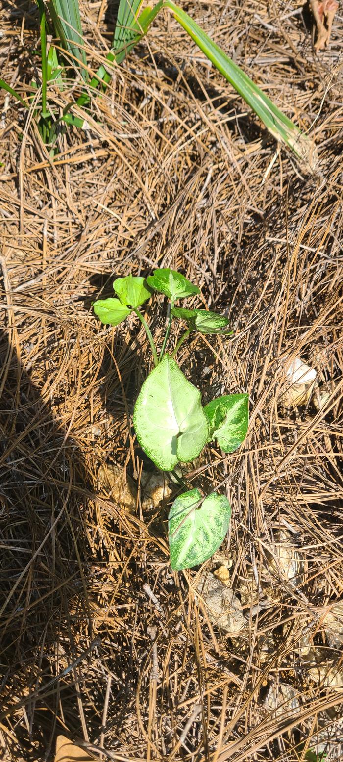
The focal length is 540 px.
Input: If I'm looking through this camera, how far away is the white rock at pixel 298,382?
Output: 0.448 m
